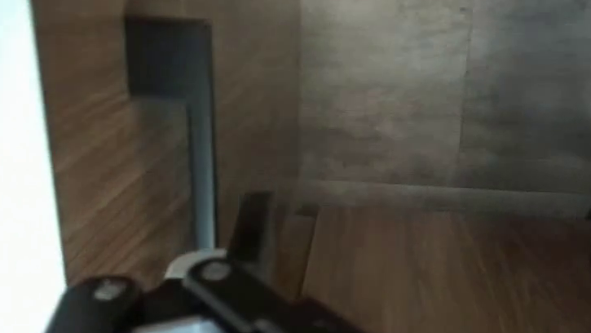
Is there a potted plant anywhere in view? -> No, none in view.
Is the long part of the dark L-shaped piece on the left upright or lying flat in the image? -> Upright.
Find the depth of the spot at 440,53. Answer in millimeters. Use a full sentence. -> In camera coordinates, the spot at 440,53 has a depth of 977 millimeters.
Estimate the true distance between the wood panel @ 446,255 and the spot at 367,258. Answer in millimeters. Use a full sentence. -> The 3D distance between the wood panel @ 446,255 and the spot at 367,258 comes to 109 millimeters.
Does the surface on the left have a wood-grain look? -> Yes, it has a brown wood-grain finish.
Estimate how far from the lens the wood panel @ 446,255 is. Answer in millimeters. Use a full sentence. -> The wood panel @ 446,255 is at a depth of 805 millimeters.
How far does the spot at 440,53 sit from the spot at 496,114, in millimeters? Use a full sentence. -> In the real scene, the spot at 496,114 and the spot at 440,53 are separated by 142 millimeters, point to point.
